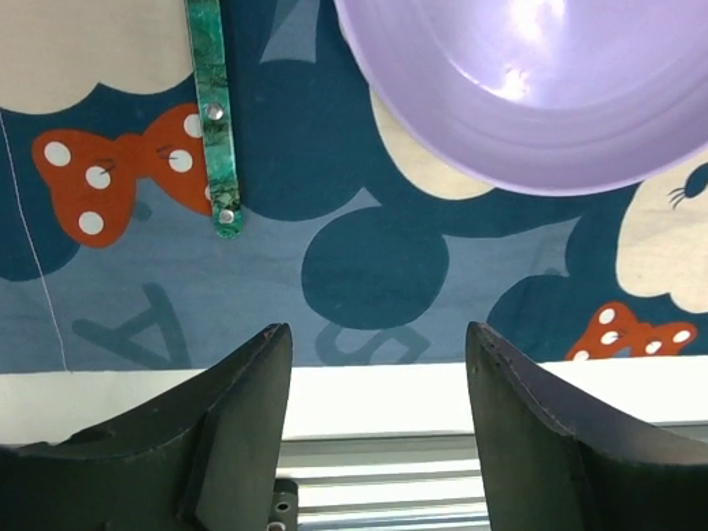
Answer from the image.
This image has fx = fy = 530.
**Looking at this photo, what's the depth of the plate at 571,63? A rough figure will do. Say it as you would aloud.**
Eight inches

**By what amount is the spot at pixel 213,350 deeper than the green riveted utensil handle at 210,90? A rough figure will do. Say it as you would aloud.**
Three inches

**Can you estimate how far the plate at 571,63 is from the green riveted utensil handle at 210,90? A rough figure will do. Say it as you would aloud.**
Six inches

